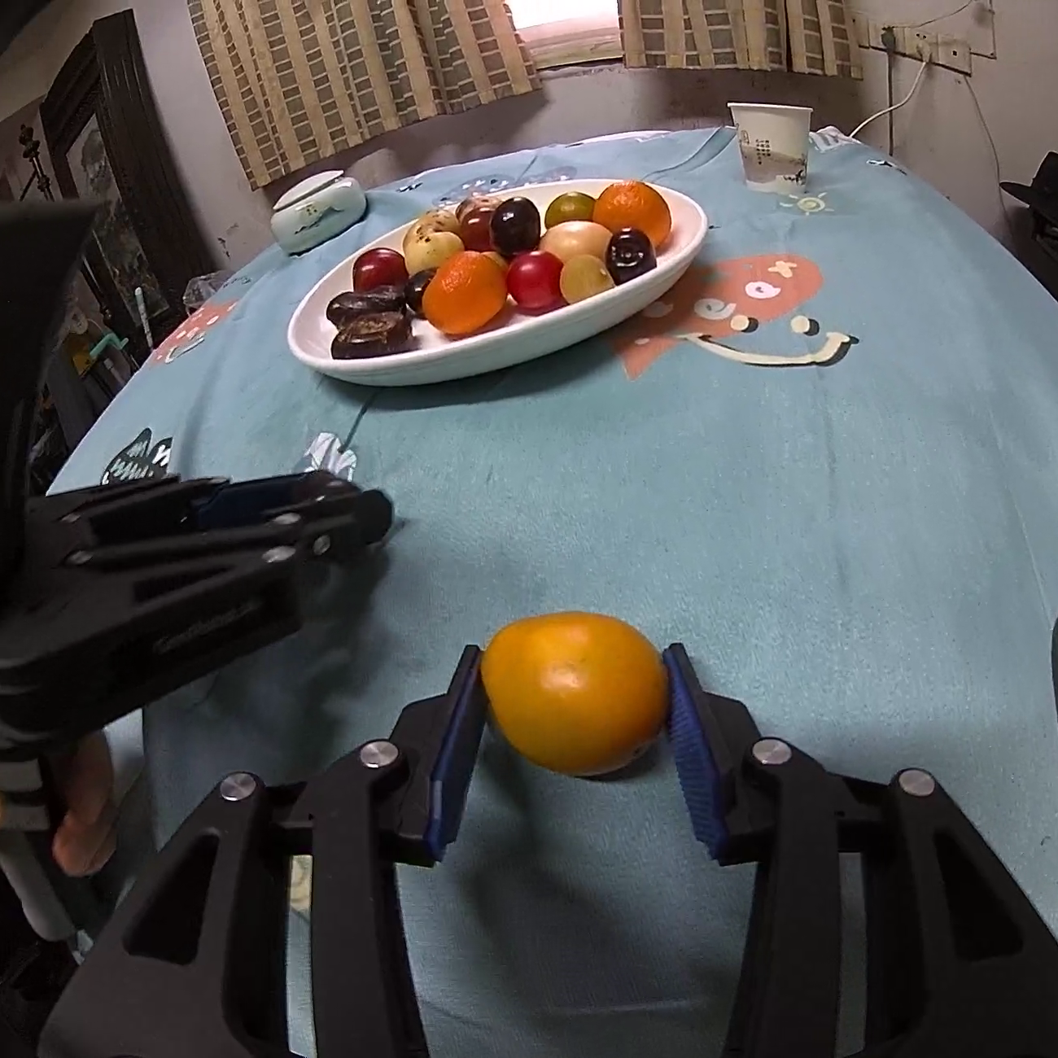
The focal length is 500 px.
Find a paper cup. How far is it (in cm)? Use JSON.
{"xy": [771, 133], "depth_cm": 28.2}
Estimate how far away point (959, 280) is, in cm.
19.9
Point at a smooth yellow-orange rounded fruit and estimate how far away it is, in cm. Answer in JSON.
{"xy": [573, 684], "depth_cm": 9.3}
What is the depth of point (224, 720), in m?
0.137
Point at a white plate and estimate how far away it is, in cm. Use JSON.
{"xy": [437, 358], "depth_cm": 18.4}
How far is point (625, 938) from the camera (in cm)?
8.4
